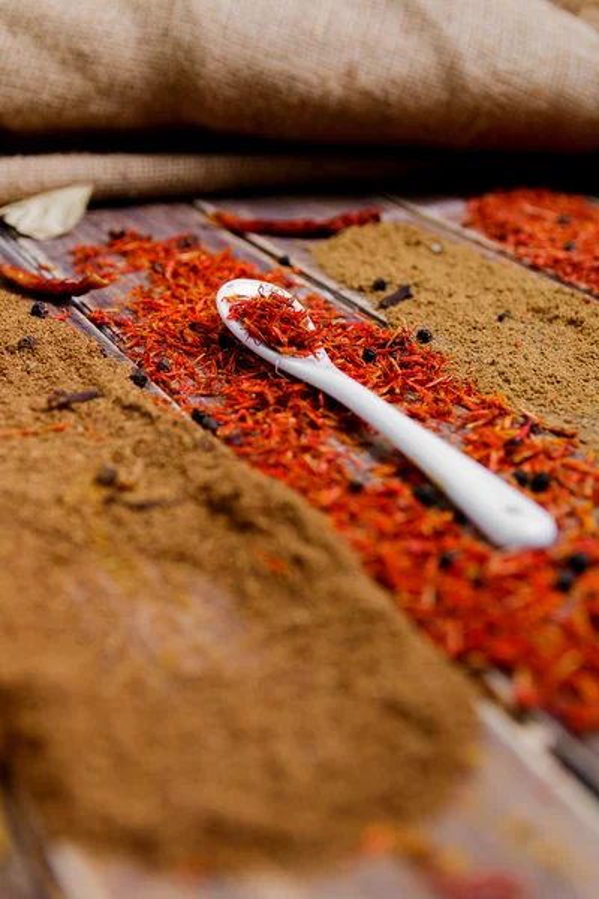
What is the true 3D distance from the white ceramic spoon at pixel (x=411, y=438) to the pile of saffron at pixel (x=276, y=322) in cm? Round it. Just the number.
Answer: 6
